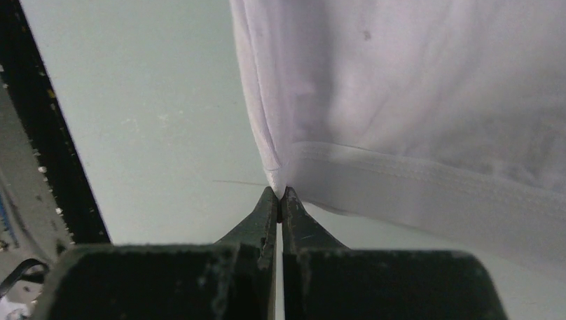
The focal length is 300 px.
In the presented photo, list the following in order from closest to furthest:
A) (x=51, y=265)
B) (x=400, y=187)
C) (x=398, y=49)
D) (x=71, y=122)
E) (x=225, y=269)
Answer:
1. (x=225, y=269)
2. (x=398, y=49)
3. (x=400, y=187)
4. (x=71, y=122)
5. (x=51, y=265)

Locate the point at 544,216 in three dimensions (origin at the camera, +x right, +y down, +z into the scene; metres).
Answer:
(0.107, 0.023, 0.122)

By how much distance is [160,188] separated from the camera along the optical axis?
180mm

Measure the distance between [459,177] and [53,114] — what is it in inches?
9.16

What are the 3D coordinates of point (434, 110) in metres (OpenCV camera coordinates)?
(0.060, -0.019, 0.119)

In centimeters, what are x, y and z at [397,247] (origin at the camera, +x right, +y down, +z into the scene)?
(5.7, 4.4, 14.9)

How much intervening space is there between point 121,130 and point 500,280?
0.690ft

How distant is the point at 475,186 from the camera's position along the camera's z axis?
12.6 centimetres

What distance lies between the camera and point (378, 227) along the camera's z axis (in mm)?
148

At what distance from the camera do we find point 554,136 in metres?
0.110

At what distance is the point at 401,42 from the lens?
112mm

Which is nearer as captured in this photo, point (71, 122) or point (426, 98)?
point (426, 98)

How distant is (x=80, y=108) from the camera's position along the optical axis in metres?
0.174

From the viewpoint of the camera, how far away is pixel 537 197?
120mm

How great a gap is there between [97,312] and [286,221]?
71 millimetres

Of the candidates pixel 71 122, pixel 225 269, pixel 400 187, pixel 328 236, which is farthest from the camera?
pixel 71 122

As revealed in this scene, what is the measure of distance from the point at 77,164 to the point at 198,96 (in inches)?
4.61

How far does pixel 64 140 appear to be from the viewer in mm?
197

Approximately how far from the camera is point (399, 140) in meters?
0.127

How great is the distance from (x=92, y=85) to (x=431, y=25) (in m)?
0.169

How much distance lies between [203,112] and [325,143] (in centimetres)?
6.3

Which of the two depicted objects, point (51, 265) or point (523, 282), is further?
point (51, 265)
